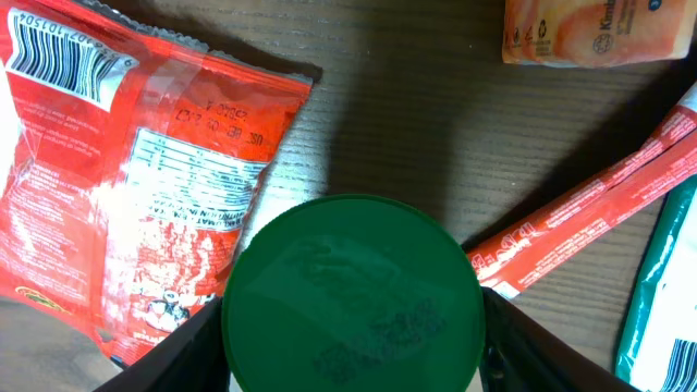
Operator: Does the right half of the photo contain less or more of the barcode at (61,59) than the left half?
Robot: Less.
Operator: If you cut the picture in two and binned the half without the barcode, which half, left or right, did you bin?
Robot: Right.
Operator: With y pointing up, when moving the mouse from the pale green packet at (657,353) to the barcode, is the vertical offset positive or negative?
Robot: Positive.
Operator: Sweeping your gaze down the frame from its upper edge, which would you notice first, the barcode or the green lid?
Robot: The barcode.
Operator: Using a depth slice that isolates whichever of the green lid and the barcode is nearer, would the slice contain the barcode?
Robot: No.
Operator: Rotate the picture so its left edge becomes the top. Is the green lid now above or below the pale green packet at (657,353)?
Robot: Above.
